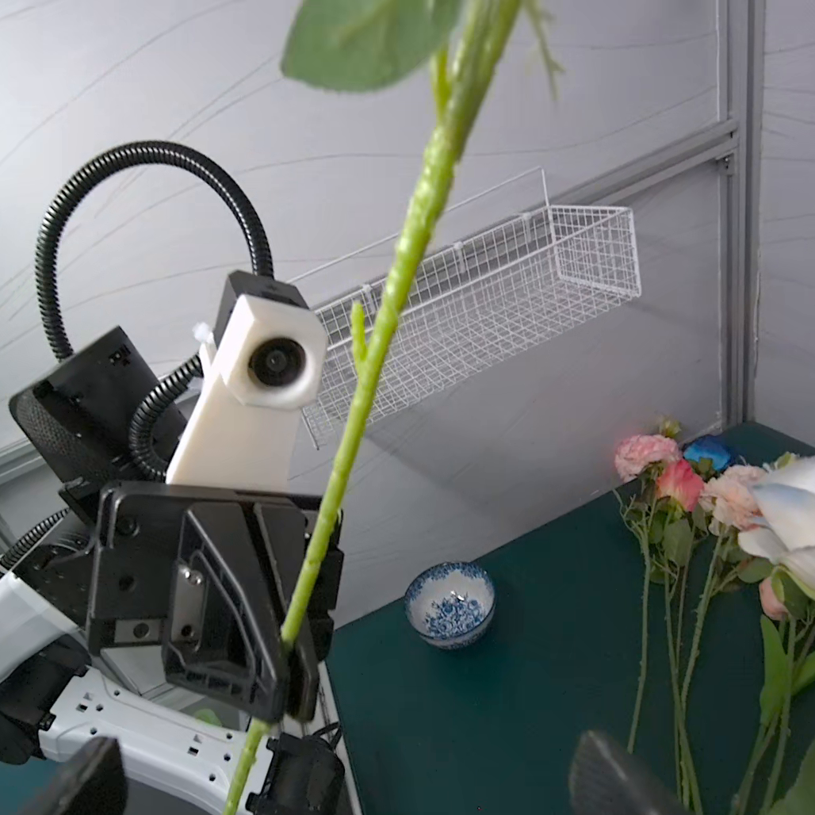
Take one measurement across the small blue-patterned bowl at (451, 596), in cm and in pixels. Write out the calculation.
Actual size ≈ 11.6 cm
Opposite edges: (405, 605), (494, 605)
Size in pixels = 494 - 405 = 89 px
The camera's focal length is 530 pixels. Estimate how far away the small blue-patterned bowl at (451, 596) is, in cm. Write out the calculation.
Distance from the camera = focal length × actual size / size in pixels = 530 × 11.6 / 89 = 69.1 cm
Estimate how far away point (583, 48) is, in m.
0.605
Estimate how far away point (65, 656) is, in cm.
46.1
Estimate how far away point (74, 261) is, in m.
0.584
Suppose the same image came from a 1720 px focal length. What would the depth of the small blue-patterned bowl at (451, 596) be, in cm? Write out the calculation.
Distance from the camera = focal length × actual size / size in pixels = 1720 × 11.6 / 89 = 224.2 cm
